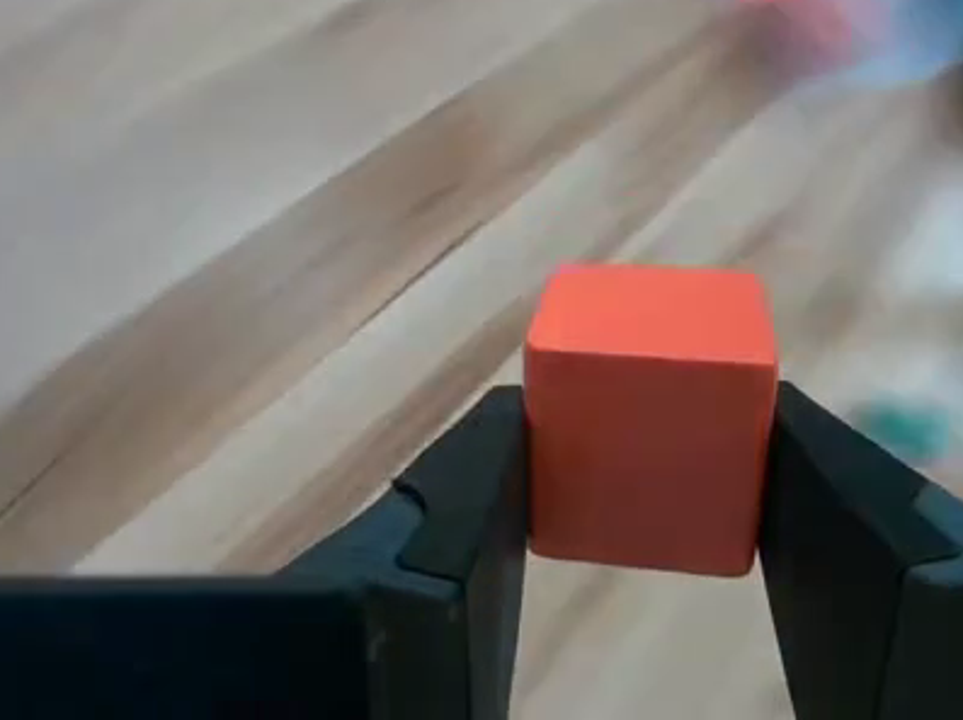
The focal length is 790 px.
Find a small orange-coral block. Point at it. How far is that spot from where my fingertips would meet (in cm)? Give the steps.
Where the fingertips would meet: pixel (638, 428), depth ≈ 11.0 cm
Small orange-coral block: pixel (648, 355), depth ≈ 9.1 cm
Forward = object depth − fingertip depth = 9.1 − 11.0 = -1.9 cm
Right of the fingertips ≈ -0.1 cm
Down from the fingertips ≈ -1.2 cm
Distance = √(forward² + right² + down²) = √((-1.9)² + (-0.1)² + (-1.2)²) = 2.2 cm
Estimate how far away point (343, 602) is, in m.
0.036
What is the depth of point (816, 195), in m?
0.424
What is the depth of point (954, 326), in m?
0.514
